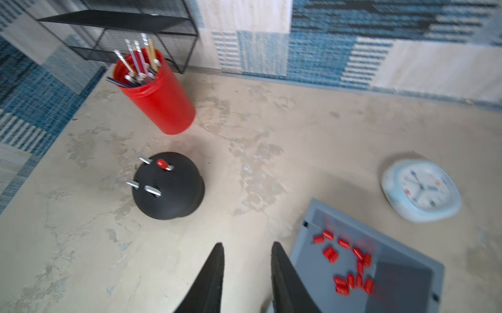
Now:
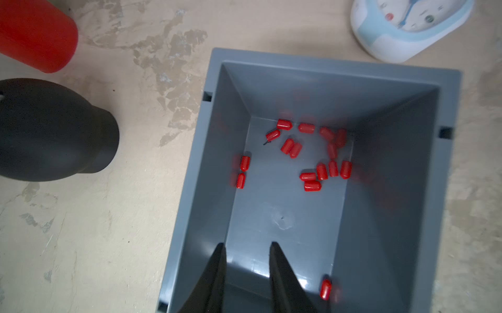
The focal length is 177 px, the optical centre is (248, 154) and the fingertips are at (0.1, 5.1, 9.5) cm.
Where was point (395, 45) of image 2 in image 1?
[409, 212]
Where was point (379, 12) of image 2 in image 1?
[401, 186]
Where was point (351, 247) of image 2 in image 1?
out of view
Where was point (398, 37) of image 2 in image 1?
[412, 209]
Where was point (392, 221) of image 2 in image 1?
out of view
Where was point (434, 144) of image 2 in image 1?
[429, 302]
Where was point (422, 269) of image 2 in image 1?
out of view
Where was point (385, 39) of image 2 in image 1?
[403, 206]
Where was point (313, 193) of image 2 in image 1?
[342, 296]
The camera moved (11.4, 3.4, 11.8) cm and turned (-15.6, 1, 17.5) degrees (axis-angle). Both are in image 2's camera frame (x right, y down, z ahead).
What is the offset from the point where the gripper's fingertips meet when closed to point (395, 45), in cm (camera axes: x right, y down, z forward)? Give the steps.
Same point in image 1: (409, 212)
Lens distortion: small, but non-square pixels can throw off triangulation
Estimated depth: about 19.3 cm
Right of the camera: about 16.1 cm
Down from the camera: about -11.2 cm
From the fingertips = (right, down, depth) - fingertips = (16.1, -11.2, 19.3) - (0.1, 5.1, 9.5) = (16.0, -16.3, 9.8) cm
Would closing now pinch that exact spot? no
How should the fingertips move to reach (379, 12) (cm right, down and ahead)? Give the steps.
Same point in image 1: (401, 186)
Lens distortion: small, but non-square pixels can throw off triangulation
Estimated depth: about 19.3 cm
Right of the camera: about 14.4 cm
Down from the camera: about -14.6 cm
From the fingertips = (right, down, depth) - fingertips = (14.4, -14.6, 19.3) - (0.1, 5.1, 9.5) = (14.3, -19.7, 9.8) cm
Would closing now pinch that exact spot? no
